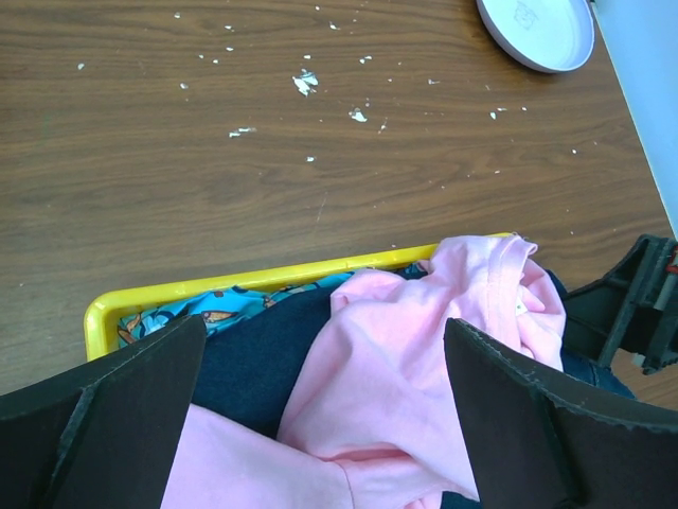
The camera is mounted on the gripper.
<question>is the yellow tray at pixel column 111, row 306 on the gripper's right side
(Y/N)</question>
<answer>N</answer>
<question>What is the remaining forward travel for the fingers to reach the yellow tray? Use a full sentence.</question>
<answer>In the pointing direction, the distance still to close between the jaws and the yellow tray is 7.5 cm.</answer>
